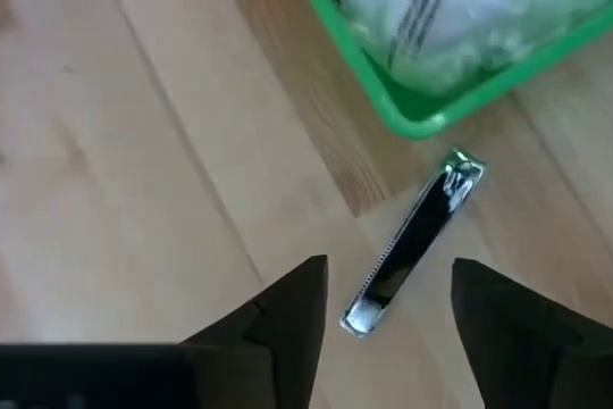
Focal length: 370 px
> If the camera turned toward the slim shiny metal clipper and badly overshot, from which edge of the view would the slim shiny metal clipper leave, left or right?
left
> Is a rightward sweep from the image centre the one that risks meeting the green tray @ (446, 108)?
yes
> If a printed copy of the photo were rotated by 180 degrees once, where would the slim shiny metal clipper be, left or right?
left
